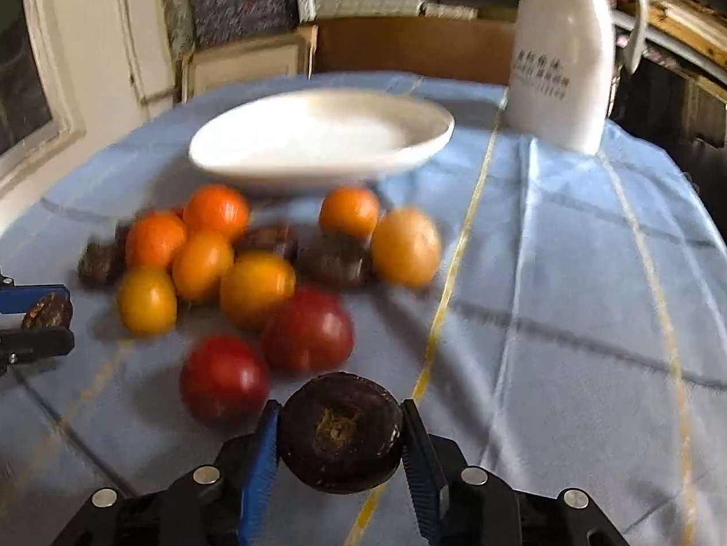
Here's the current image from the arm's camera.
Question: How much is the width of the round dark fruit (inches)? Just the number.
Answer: 1.4

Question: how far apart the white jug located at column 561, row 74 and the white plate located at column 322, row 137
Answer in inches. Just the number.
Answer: 11.6

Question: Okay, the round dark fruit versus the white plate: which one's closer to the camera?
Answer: round dark fruit

